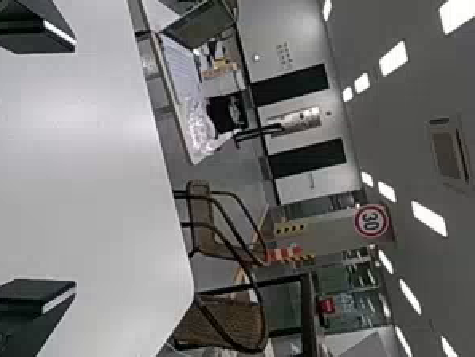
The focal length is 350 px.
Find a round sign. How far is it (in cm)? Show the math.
Position in the image: (372, 220)
Endpoints: (371, 204), (371, 238)
Apparent size = 238 - 204 = 34 px
Physical size ≈ 45.8 cm
Distance from the camera = focal length × physical size / apparent size = 350 × 45.8 / 34 = 471.5 cm
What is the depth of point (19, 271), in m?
0.32
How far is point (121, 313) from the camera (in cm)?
44.4
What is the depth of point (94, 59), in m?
0.51
